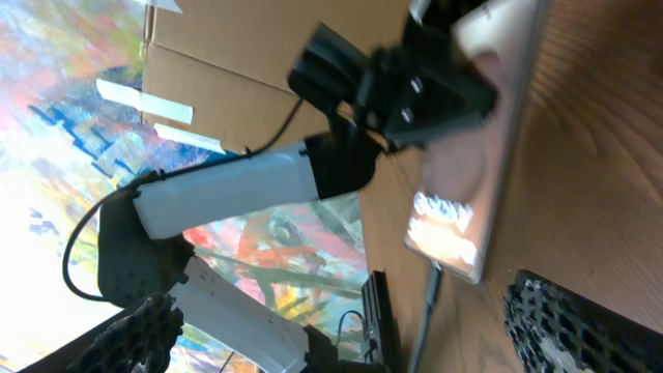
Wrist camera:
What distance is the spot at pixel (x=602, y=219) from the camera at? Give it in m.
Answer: 0.282m
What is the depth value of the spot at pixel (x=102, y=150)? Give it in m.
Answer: 0.936m
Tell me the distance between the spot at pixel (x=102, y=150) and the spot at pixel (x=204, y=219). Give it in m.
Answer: 0.801m
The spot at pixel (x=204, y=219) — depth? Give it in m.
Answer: 0.334m
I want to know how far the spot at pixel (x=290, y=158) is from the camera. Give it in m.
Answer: 0.330m
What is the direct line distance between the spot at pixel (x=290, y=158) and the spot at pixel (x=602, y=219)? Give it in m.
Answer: 0.279m
